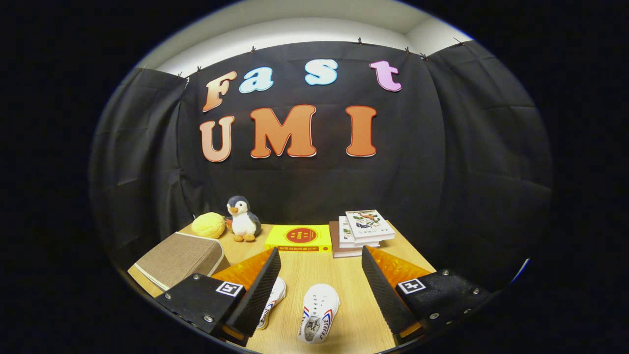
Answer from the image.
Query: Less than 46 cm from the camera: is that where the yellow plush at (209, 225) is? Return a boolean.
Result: False
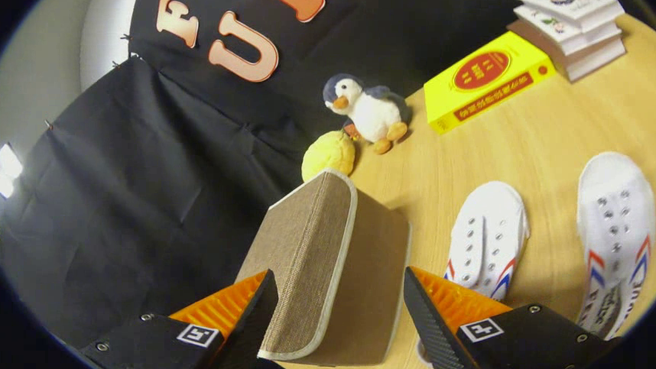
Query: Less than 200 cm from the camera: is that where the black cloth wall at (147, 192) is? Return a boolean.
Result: True
